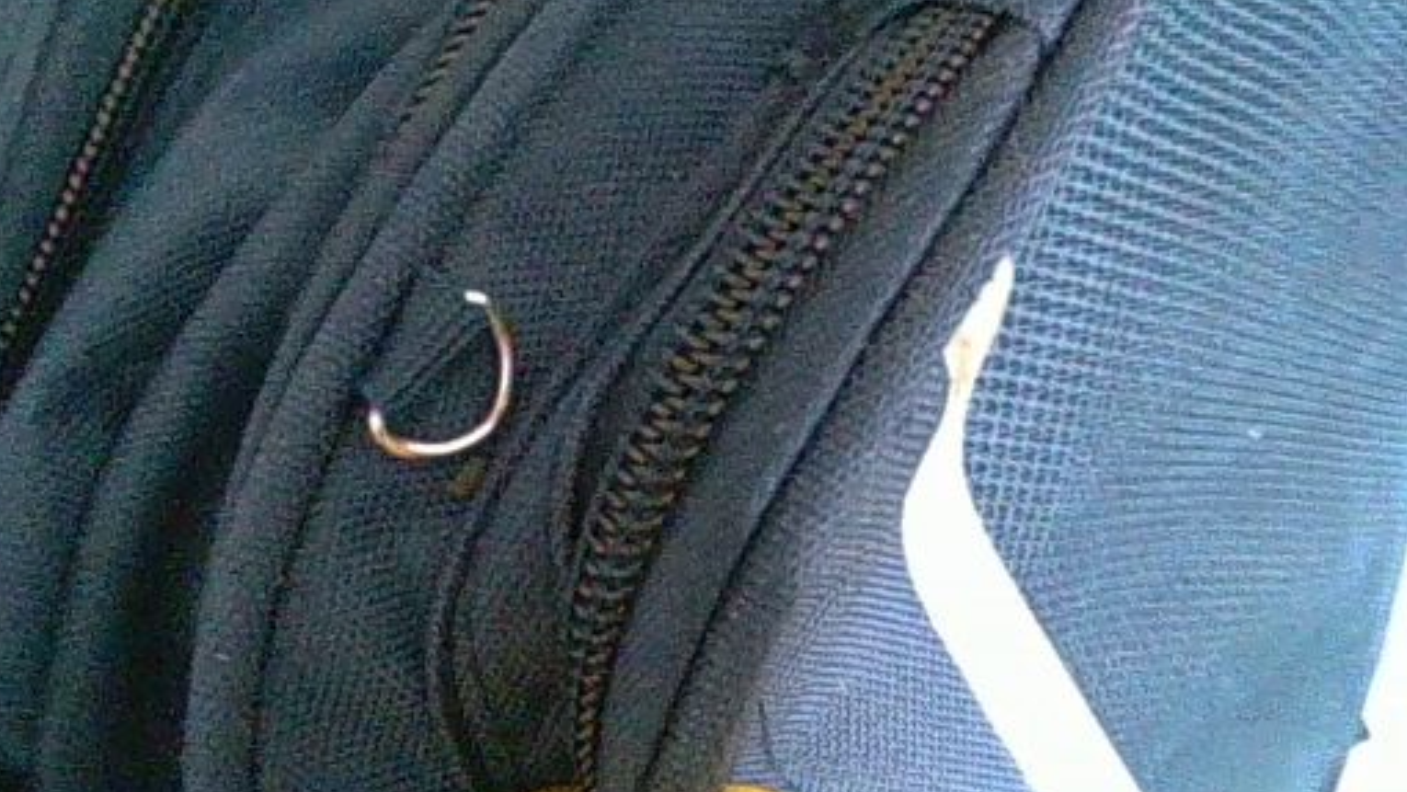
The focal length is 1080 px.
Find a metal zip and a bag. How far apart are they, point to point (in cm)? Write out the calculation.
Metal zip: pixel (817, 191), depth ~ 7.2 cm
Bag: pixel (307, 213), depth ~ 9.0 cm
Gap in the image plane ~ 4.0 cm
Depth gap = 9.0 - 7.2 = 1.8 cm
Total distance = sqrt(gap in the image plane**2 + depth gap**2) = sqrt(4.0**2 + 1.8**2) = 4.4 cm
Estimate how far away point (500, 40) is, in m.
0.08
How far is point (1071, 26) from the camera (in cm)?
7.1
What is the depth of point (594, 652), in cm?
7.5
